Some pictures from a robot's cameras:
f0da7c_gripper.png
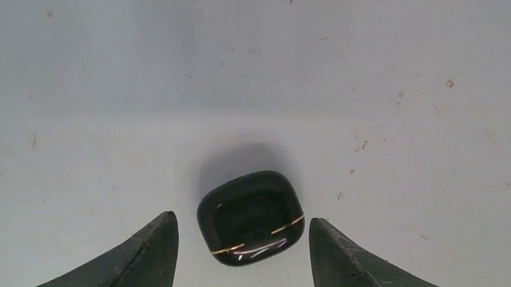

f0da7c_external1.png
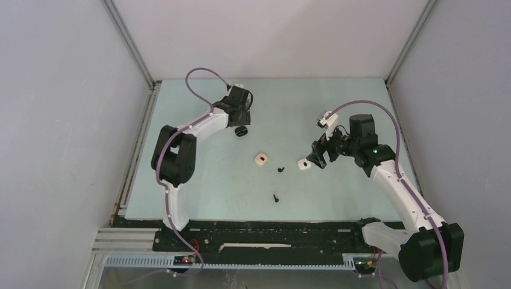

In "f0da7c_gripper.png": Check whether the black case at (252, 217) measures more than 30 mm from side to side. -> yes
